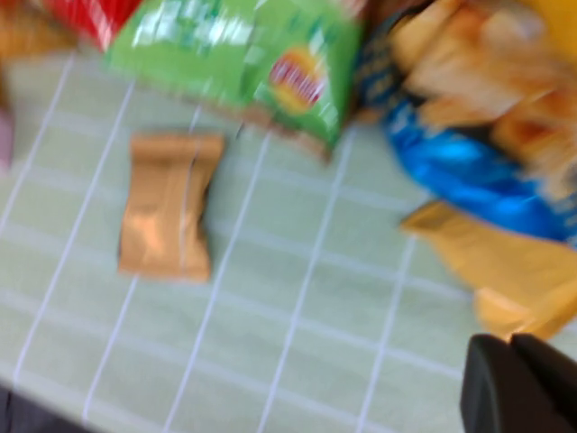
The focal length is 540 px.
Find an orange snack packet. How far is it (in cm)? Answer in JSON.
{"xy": [163, 236], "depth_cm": 29.7}
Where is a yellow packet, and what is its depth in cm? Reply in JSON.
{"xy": [521, 277], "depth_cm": 25.6}
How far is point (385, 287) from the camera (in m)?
0.290
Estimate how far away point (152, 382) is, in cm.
29.8
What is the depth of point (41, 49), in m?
0.338
